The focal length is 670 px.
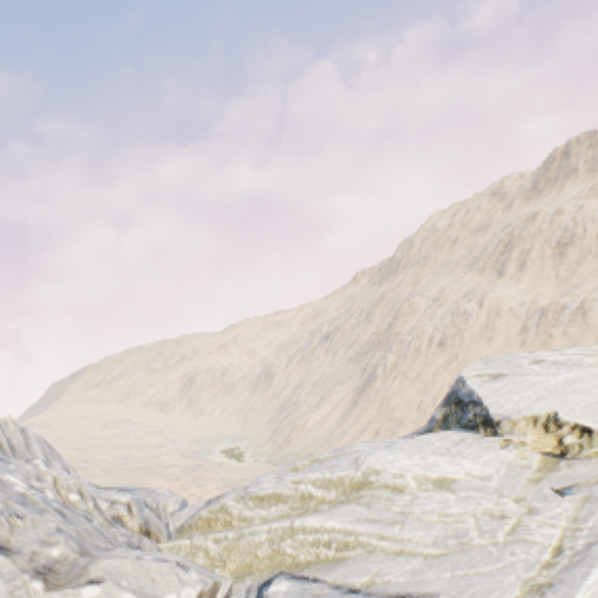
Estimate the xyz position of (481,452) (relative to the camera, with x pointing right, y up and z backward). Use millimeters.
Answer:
(3823, -3292, -14439)

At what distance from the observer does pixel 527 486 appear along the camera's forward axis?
12916 millimetres

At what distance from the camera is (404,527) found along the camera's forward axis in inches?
492

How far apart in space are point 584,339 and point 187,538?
173 ft

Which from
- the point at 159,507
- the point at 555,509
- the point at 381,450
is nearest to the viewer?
the point at 555,509

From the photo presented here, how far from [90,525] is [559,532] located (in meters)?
7.31

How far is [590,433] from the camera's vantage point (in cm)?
1373

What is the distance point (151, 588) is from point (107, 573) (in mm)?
479

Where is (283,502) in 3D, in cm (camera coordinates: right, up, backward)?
(-41, -477, -1548)

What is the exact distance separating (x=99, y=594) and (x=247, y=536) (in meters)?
8.60

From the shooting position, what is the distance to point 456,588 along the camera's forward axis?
392 inches

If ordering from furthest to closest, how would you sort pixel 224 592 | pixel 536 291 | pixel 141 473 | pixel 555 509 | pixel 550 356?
1. pixel 536 291
2. pixel 141 473
3. pixel 550 356
4. pixel 555 509
5. pixel 224 592

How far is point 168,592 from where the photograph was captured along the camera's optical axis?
6.84 metres

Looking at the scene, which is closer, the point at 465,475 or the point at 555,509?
the point at 555,509

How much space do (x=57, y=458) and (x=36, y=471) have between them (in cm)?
1649

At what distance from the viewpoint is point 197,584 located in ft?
23.9

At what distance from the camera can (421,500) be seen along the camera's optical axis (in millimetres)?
13162

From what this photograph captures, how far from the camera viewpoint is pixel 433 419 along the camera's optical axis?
19.5 meters

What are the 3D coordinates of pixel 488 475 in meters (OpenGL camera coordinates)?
(3.71, -3.55, -13.56)

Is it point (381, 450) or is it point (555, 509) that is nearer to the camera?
point (555, 509)

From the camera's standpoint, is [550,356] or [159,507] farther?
[159,507]

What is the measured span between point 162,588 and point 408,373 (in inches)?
2886

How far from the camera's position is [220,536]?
15.2m
